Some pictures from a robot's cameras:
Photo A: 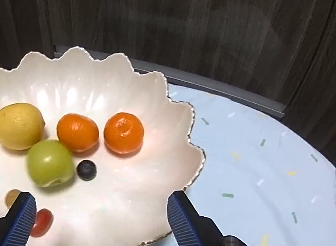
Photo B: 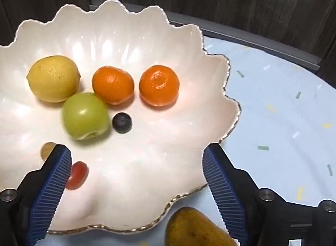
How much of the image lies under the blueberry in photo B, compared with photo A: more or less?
more
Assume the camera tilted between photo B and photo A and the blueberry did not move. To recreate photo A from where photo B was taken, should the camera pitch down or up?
up
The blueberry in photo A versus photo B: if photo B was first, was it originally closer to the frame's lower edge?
no
